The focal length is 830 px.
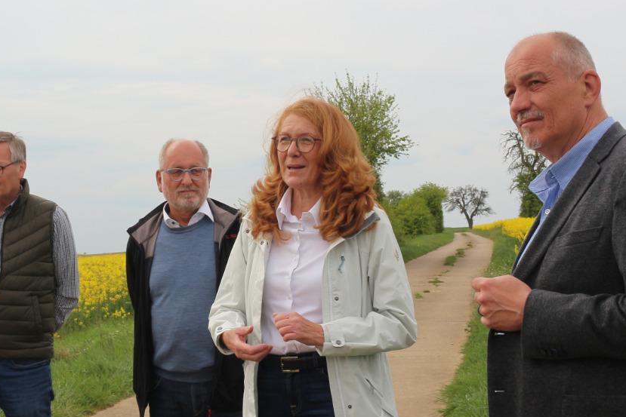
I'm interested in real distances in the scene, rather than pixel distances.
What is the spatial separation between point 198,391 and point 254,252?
29.7 inches

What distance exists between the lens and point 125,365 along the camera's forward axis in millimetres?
8925

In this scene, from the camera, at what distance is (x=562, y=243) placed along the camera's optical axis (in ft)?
6.82

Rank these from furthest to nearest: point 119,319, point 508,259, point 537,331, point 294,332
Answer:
1. point 508,259
2. point 119,319
3. point 294,332
4. point 537,331

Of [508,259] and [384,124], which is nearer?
[508,259]

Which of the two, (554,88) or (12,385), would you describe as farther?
(12,385)

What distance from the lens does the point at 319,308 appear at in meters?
2.89

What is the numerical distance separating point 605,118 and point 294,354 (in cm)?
125

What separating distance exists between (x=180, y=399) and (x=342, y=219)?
115 centimetres

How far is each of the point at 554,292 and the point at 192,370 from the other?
184cm

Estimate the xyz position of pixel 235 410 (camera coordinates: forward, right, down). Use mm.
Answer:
(3466, -324, 841)

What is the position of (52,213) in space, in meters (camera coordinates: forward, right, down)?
(4.10, -1.32, 0.03)

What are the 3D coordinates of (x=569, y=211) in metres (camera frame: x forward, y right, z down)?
(2.12, 0.62, 0.01)

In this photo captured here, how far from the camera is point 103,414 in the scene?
7.56 m

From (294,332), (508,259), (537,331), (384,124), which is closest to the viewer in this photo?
(537,331)

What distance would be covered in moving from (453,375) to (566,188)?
7.50m

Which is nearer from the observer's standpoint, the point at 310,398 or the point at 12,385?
the point at 310,398

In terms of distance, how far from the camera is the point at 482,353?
991cm

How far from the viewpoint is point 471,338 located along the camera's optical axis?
458 inches

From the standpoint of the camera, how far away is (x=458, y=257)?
32.3 m

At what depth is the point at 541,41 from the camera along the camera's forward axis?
2215mm

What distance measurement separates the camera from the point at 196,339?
11.4 feet

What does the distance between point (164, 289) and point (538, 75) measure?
1956 mm
